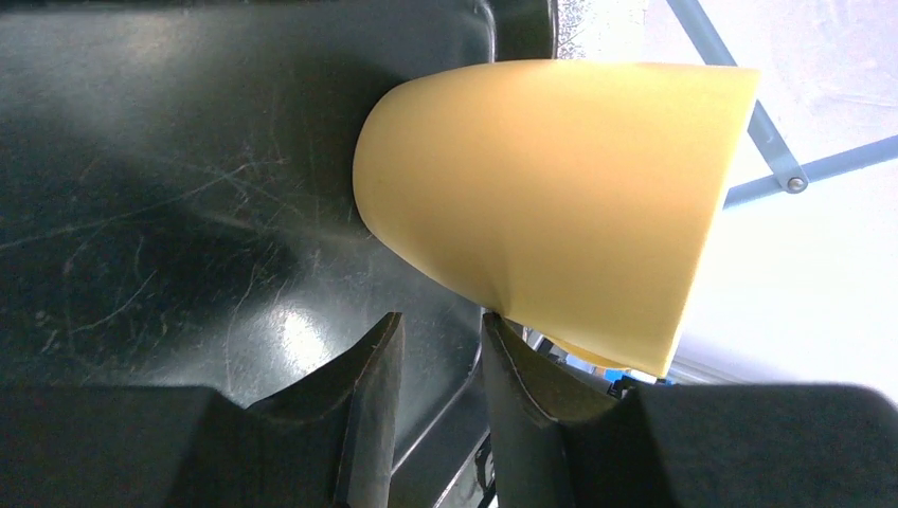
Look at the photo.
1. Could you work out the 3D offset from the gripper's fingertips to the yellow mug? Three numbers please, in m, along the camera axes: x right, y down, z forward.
(0.023, -0.040, -0.043)
